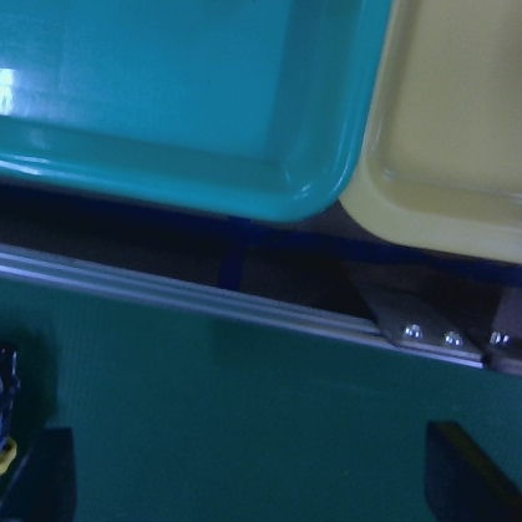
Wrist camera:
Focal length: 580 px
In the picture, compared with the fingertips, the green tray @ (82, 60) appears higher.
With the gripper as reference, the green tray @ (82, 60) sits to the left.
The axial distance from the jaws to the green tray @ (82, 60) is 9.8cm.
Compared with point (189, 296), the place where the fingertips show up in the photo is lower.
